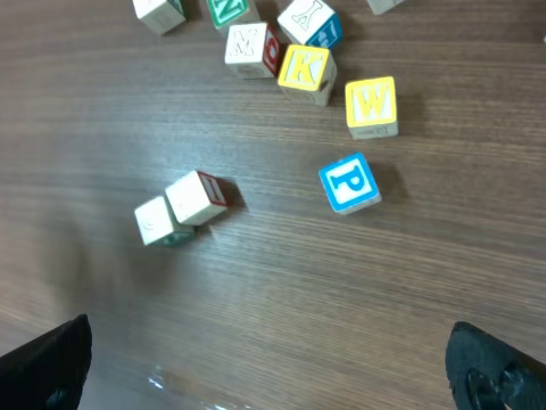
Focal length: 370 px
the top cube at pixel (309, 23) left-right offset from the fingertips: 3 centimetres right
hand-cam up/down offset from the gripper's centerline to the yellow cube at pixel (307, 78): 5 centimetres up
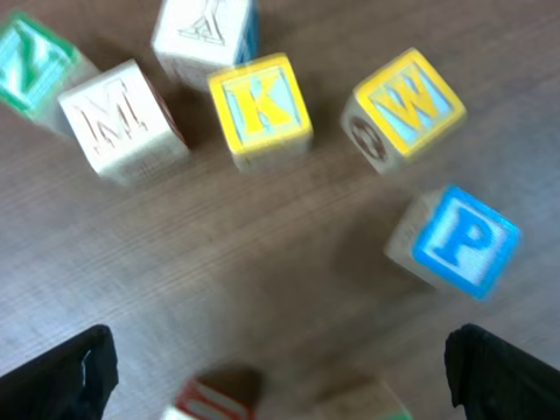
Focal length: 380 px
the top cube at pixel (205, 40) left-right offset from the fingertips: 3 centimetres left
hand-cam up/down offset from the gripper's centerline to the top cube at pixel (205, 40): 7 centimetres up
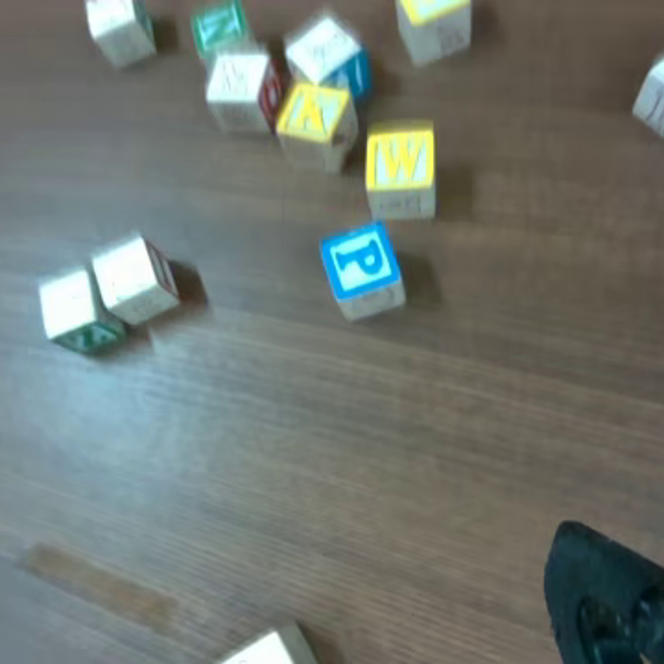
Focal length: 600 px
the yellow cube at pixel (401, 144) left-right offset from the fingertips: 6 centimetres right
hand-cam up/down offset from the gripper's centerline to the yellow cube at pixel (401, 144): 4 centimetres up
